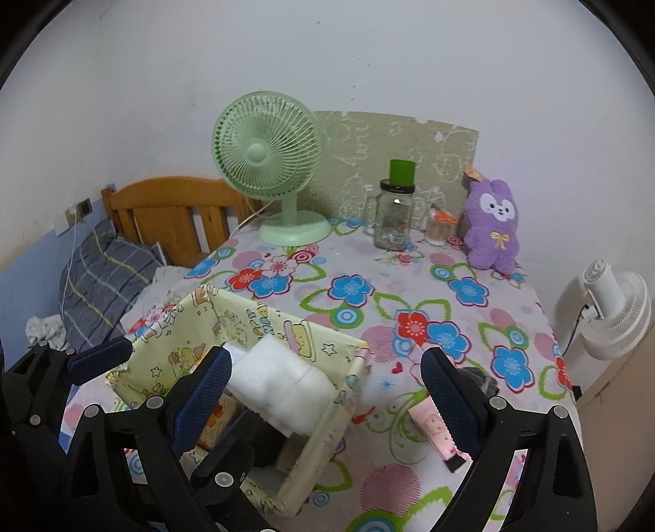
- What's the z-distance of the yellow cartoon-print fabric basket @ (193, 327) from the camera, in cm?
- approx. 25 centimetres
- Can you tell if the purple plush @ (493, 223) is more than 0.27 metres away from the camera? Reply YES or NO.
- YES
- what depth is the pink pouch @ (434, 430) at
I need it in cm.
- approx. 21 centimetres
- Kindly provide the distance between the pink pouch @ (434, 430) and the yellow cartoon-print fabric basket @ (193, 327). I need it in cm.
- approx. 29 centimetres
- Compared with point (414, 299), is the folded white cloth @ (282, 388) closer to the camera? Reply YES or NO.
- YES
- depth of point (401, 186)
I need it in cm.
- approx. 44 centimetres
